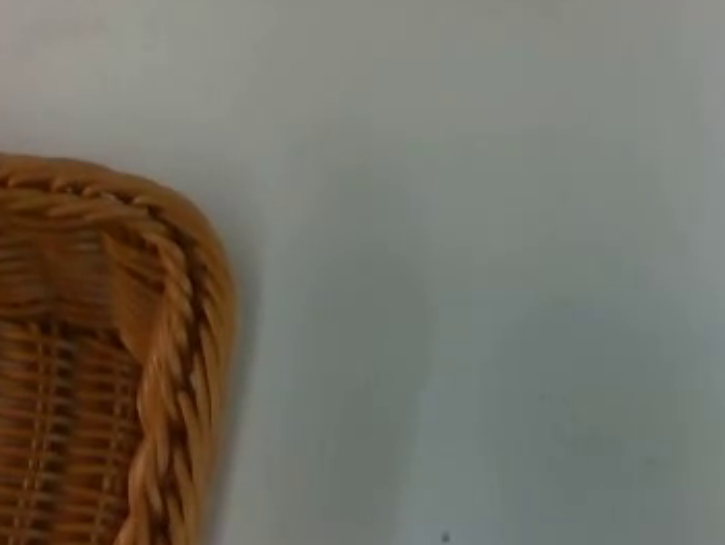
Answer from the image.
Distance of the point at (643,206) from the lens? About 38.9 centimetres.
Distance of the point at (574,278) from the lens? About 38.2 centimetres.
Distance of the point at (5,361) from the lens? About 36.8 centimetres.
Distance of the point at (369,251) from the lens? About 38.8 centimetres.
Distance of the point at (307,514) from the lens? About 36.2 centimetres.
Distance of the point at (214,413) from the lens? About 31.8 centimetres.
